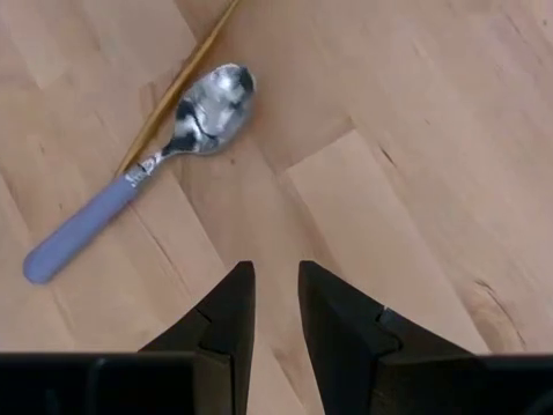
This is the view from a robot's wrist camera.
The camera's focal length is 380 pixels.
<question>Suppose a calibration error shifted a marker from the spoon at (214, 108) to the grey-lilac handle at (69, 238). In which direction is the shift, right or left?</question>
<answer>left</answer>
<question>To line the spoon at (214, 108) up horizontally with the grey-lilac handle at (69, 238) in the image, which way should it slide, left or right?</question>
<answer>left</answer>
